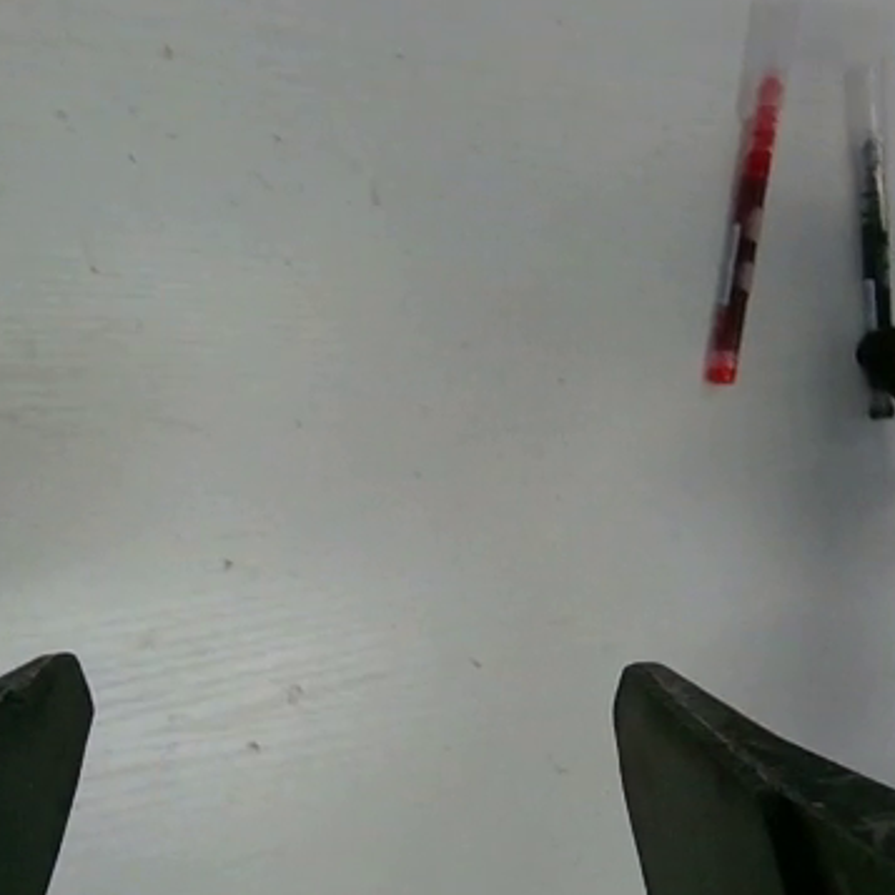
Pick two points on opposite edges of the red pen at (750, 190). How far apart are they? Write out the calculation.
Physical span ≈ 11.7 cm
Edges: (719, 382), (771, 70)
Span in the image = √((771 - 719)² + (382 - 70)²) = 316 px
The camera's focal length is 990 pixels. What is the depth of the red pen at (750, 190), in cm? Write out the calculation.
Distance = focal length · physical span / span in the image = 990 · 11.7 / 316 = 36.7 cm
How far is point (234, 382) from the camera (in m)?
0.278
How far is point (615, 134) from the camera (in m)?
0.334
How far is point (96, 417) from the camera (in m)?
0.261
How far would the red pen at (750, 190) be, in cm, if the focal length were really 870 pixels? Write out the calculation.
Distance = focal length · physical span / span in the image = 870 · 11.7 / 316 = 32.2 cm
